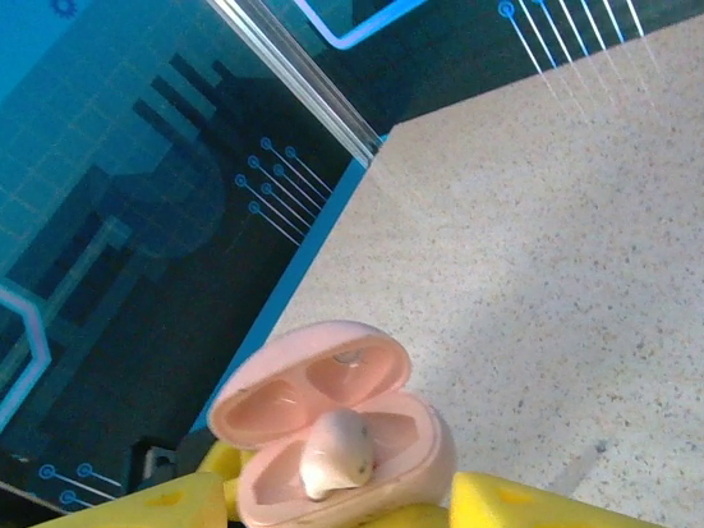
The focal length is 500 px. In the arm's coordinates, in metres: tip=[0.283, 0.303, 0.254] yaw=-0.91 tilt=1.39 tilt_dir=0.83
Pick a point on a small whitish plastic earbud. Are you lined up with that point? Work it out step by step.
Small whitish plastic earbud: pixel (336, 457)
Where the gripper would land, going straight down: (367, 515)
Error right in the picture ≈ 0.003 m
Error up in the picture ≈ 0.005 m
Picture right, in the arm's axes = (cos(yaw), sin(yaw)) = (cos(-0.91), sin(-0.91)) = (0.614, -0.790)
Picture up, in the arm's axes = (-sin(yaw), cos(yaw)) = (0.790, 0.614)
Move = error right · picture right + error up · picture up = 0.003 · (0.614, -0.790) + 0.005 · (0.790, 0.614) = (0.006, 0.001) m
Target = tip + move = (0.283, 0.303) + (0.006, 0.001) = (0.289, 0.304) m
Distance to move = √(0.006² + 0.001²) = 0.006 m
Lined up (within 0.02 m)? 0.006 < 0.02, so yes
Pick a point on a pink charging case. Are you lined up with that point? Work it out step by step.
Pink charging case: pixel (322, 367)
Where the gripper would land, going straight down: (367, 515)
Error right in the picture ≈ 0.001 m
Error up in the picture ≈ 0.028 m
Picture right, in the arm's axes = (cos(yaw), sin(yaw)) = (cos(-0.91), sin(-0.91)) = (0.614, -0.790)
Picture up, in the arm's axes = (-sin(yaw), cos(yaw)) = (0.790, 0.614)
Move = error right · picture right + error up · picture up = 0.001 · (0.614, -0.790) + 0.028 · (0.790, 0.614) = (0.023, 0.016) m
Target = tip + move = (0.283, 0.303) + (0.023, 0.016) = (0.306, 0.319) m
Distance to move = √(0.023² + 0.016²) = 0.028 m
Lined up (within 0.02 m)? 0.028 ≥ 0.02, so no
